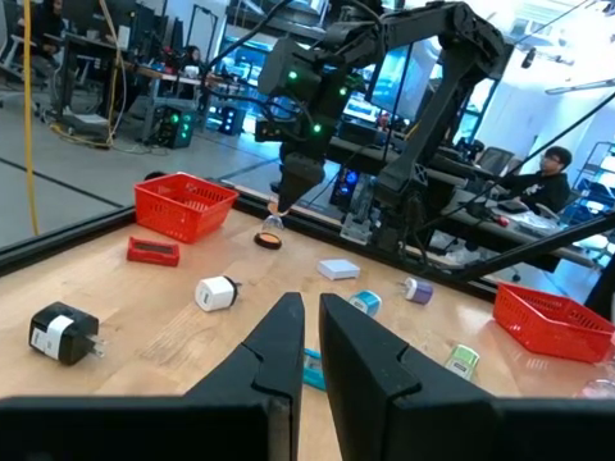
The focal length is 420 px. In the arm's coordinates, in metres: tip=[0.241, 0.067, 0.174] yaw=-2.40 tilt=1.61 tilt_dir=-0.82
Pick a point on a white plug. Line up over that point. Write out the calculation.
White plug: at (214, 295)
Where the gripper would land: below the picture
Gap right in the picture ≈ -0.030 m
Gap up in the picture ≈ 0.293 m
Picture right, in the arm's axes = (cos(yaw), sin(yaw)) = (cos(-2.40), sin(-2.40)) = (-0.737, -0.675)
Picture up, in the arm's axes = (-sin(yaw), cos(yaw)) = (0.675, -0.737)
Move = gap right · picture right + gap up · picture up = -0.030 · (-0.737, -0.675) + 0.293 · (0.675, -0.737) = (0.220, -0.196) m
Target = tip + move = (0.241, 0.067) + (0.220, -0.196) = (0.461, -0.129) m
Length of the move = √(0.220² + (-0.196)²) = 0.295 m
Lined up before moving (within 0.02 m)? 0.295 ≥ 0.02, so no
